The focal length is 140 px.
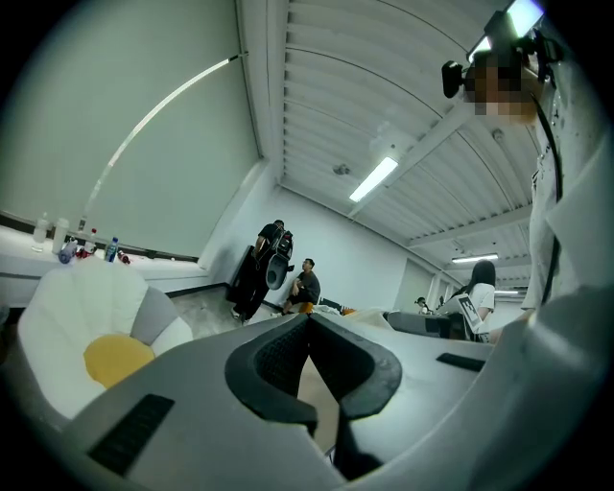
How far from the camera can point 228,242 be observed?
2.577 meters

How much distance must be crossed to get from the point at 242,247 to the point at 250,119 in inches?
107.43

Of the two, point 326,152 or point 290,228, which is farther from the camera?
point 290,228

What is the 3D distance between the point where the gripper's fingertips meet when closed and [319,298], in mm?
3648

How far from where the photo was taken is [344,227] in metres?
3.916

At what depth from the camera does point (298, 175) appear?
11.445 ft

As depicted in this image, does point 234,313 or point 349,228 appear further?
point 349,228

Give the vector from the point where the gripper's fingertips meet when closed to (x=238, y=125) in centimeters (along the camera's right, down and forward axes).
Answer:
(-98.5, -170.3, 148.0)

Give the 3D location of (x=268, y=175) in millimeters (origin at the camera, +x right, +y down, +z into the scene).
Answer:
(-885, -1477, 3004)

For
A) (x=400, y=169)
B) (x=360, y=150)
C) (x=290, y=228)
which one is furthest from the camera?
(x=290, y=228)

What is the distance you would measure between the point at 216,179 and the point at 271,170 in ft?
4.883

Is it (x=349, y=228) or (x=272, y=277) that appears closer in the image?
(x=272, y=277)

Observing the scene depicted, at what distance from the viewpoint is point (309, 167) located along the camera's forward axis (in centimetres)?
302.5

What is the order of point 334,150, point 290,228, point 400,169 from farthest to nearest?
1. point 290,228
2. point 334,150
3. point 400,169

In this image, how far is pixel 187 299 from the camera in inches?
64.19

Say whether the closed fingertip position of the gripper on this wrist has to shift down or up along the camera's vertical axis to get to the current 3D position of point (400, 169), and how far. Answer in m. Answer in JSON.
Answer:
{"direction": "up", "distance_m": 1.159}

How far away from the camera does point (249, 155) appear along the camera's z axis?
2.312 meters

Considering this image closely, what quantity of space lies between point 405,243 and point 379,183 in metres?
2.717

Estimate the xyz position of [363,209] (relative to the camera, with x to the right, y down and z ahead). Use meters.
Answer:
(1.457, -0.858, 3.628)

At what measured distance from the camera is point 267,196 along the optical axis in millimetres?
3544

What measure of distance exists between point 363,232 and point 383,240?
0.715m

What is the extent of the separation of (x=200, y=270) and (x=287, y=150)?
2.851 m

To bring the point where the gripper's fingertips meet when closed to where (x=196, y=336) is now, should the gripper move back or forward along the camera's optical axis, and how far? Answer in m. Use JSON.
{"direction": "forward", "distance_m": 0.999}

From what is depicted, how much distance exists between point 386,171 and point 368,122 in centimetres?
73.0

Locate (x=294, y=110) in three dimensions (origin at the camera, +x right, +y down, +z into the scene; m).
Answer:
(-0.217, -2.074, 1.809)

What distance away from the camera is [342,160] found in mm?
2463

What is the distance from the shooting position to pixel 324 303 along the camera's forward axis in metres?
3.446
